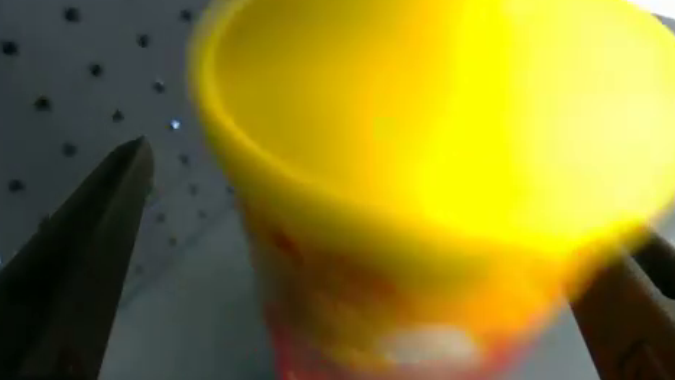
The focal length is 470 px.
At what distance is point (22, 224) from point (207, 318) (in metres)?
0.110

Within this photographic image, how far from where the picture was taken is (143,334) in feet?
0.872

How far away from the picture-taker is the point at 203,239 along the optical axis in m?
0.310

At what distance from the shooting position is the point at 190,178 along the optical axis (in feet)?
0.951

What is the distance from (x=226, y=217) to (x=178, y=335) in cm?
8.7

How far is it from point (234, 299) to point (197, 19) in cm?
16.1

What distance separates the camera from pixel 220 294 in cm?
28.2

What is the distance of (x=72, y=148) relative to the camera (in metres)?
0.220

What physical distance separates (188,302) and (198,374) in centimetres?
4.5

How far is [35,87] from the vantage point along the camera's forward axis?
7.65 inches

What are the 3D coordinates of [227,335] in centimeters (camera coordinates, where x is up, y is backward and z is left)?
(-8.2, -26.4, 6.2)

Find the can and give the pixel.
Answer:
(419, 198)

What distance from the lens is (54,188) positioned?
21.9cm

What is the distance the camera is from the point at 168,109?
0.258 m

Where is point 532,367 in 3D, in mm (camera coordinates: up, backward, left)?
(-91, -253, -98)
